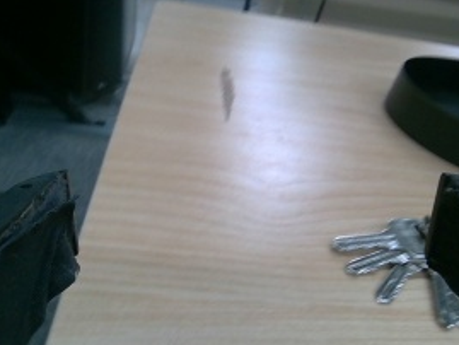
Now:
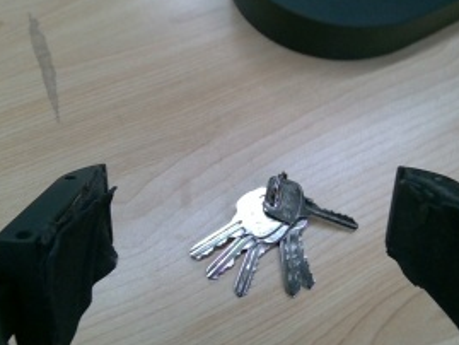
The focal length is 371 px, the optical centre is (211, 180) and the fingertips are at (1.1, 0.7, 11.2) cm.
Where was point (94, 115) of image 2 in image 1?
[258, 128]
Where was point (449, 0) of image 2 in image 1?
out of view
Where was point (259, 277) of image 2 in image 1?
[405, 295]
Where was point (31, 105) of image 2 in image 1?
[207, 104]
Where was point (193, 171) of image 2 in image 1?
[343, 192]
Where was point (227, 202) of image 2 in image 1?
[376, 224]
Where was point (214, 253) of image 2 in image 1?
[357, 253]
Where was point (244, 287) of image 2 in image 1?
[387, 298]
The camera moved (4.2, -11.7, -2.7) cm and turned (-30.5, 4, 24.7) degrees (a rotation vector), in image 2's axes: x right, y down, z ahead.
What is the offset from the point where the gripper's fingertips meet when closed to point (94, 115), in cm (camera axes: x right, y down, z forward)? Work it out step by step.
Match in image 1: (258, 128)
Lens distortion: small
Corrected for the turn = (258, 128) rotated by (30.5, -4, -24.7) degrees = (158, -122)
Shift in y = -122 - 115 = -237 px
Pixels from centre = -122 - 180 = -302 px
Depth = (focal length * move down - pixels from centre * move ahead) / shift = (371 * (-11.7) - (-302) * (-2.7)) / (-237) = (-4340.7 - 815.4) / (-237) = -5156.1 / (-237) = 21.8 cm
Right of the camera = (x - centre x) * depth / focal length = (94 - 211) * 21.8 / 371 = -6.9 cm
Down from the camera = (y - centre y) * depth / focal length = (115 - 180) * 21.8 / 371 = -3.8 cm
Offset = (right, down, depth) - fingertips = (-6.9, -3.8, 21.8) - (1.1, 0.7, 11.2) = (-8.0, -4.5, 10.6) cm
Between the fingers? no
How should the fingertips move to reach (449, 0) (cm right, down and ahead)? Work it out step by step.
Match in image 1: out of view, so can't triangulate
Depth by eye ~ 20.7 cm
Right of the camera ~ 13.5 cm
Down from the camera ~ -10.2 cm
Offset = (right, down, depth) - fingertips = (13.5, -10.2, 20.7) - (1.1, 0.7, 11.2) = (12.4, -10.9, 9.5) cm
Between the fingers? no
